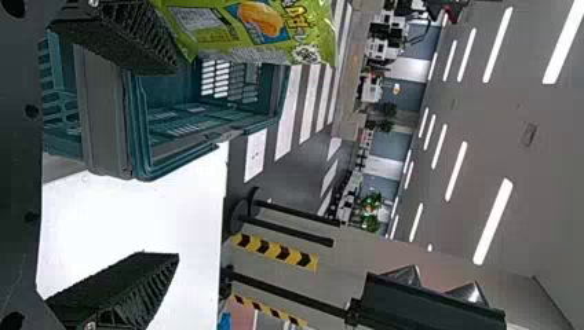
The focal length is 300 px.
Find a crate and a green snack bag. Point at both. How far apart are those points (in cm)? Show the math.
Crate: at (157, 120), depth ≈ 35.4 cm
Green snack bag: at (269, 30), depth ≈ 33.9 cm
Offset in the image plane ≈ 16.7 cm
Depth offset = 35.4 - 33.9 = 1.5 cm
Distance = √(offset in the image plane² + depth offset²) = √(16.7² + 1.5²) = 16.8 cm
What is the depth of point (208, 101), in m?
0.492
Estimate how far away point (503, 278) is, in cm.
265.1
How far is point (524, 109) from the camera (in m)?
3.693
